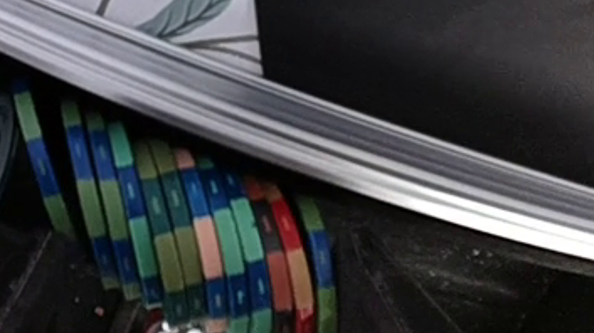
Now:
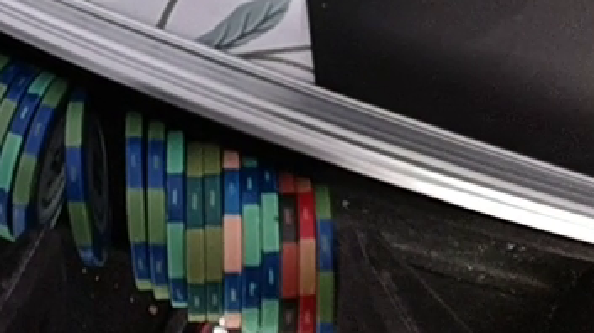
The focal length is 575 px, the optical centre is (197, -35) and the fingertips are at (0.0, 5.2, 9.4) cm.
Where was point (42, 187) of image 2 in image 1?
out of view
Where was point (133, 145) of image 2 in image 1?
[75, 136]
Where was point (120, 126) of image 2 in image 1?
[57, 116]
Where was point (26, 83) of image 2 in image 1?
out of view
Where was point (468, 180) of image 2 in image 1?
[439, 189]
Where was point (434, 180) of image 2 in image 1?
[406, 190]
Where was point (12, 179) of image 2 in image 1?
out of view
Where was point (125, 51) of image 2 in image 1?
[69, 45]
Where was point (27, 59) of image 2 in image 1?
out of view
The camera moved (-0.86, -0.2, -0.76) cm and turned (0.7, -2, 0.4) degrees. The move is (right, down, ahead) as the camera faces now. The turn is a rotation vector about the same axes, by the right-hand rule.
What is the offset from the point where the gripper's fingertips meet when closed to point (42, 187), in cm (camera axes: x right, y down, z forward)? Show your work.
In image 1: out of view, so can't triangulate
Estimated depth ≈ 10.2 cm
Right of the camera ≈ -3.0 cm
Down from the camera ≈ 4.3 cm
Offset = (right, down, depth) - fingertips = (-3.0, 4.3, 10.2) - (0.0, 5.2, 9.4) = (-3.0, -0.9, 0.8) cm
Between the fingers? maybe
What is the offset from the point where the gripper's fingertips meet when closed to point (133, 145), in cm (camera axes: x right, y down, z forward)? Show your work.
In image 1: (75, 136)
Lens distortion: too large to triangulate
Estimated depth ≈ 9.9 cm
Right of the camera = (x - centre x) * depth / focal length = (133 - 197) * 9.9 / 575 = -1.1 cm
Down from the camera = (y - centre y) * depth / focal length = (145 - (-35)) * 9.9 / 575 = 3.1 cm
Offset = (right, down, depth) - fingertips = (-1.1, 3.1, 9.9) - (0.0, 5.2, 9.4) = (-1.1, -2.1, 0.5) cm
Between the fingers? maybe
